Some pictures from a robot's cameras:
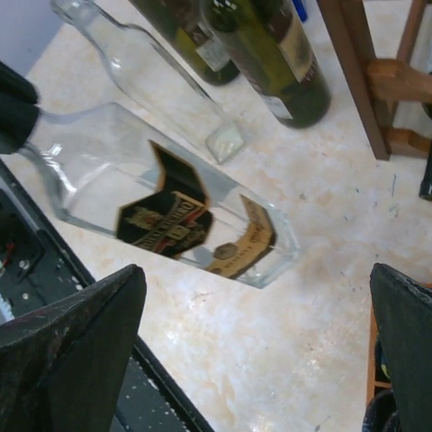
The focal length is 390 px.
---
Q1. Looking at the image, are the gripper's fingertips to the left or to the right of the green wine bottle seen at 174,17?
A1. right

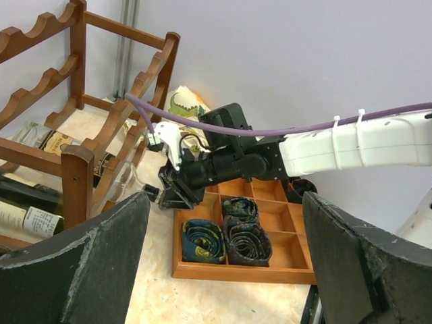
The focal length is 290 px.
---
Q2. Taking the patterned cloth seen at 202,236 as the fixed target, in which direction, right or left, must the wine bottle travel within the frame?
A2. right

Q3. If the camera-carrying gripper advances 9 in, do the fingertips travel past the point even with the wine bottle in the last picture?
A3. yes

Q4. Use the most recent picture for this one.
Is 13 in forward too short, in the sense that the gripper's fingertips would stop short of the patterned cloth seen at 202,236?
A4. no

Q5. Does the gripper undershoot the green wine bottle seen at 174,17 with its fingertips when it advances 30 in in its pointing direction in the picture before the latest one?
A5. no

